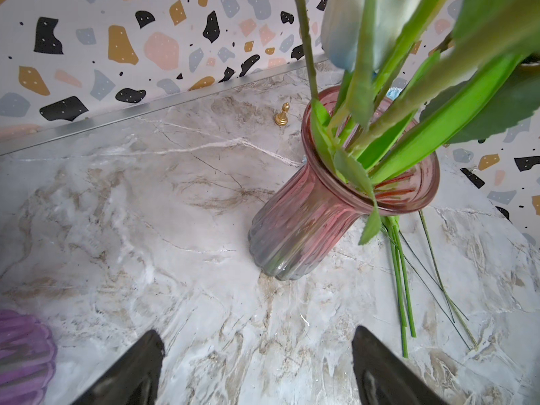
Centering the claw on the small gold pawn @ <281, 114> means moving it 0.047 meters to the right and 0.046 meters up.
